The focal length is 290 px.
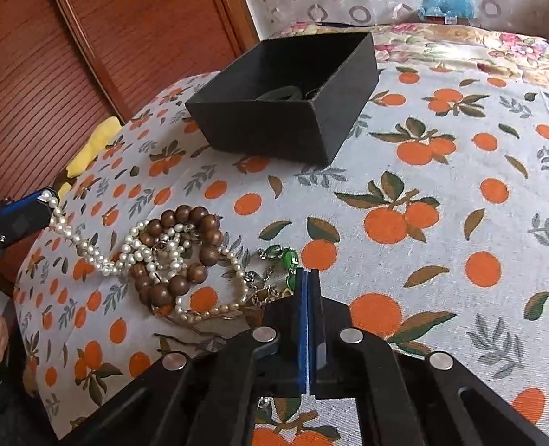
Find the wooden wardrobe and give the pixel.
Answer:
[53,33]

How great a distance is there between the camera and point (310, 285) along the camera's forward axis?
10.9 centimetres

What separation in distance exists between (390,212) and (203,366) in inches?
5.34

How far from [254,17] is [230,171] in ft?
7.739

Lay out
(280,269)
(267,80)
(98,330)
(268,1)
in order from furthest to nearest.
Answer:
(268,1) → (267,80) → (98,330) → (280,269)

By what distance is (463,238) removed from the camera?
135 mm

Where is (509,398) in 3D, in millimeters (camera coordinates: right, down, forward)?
(104, 85, 79)

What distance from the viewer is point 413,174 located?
17.2 cm

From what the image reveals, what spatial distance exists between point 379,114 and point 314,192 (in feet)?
0.317

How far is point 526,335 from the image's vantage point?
9.1cm

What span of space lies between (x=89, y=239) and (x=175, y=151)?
0.139 m

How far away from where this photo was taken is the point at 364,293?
14.2 centimetres

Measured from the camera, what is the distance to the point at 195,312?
17.0 cm

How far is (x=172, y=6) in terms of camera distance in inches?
34.36

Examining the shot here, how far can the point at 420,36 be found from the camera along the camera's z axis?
0.904m

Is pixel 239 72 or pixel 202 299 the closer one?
pixel 202 299

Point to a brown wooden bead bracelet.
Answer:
[197, 246]

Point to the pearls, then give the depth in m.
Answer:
(90,251), 0.174 m

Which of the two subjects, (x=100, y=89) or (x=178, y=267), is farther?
(x=100, y=89)

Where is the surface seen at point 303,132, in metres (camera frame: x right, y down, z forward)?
(0.019, -0.060, 0.183)
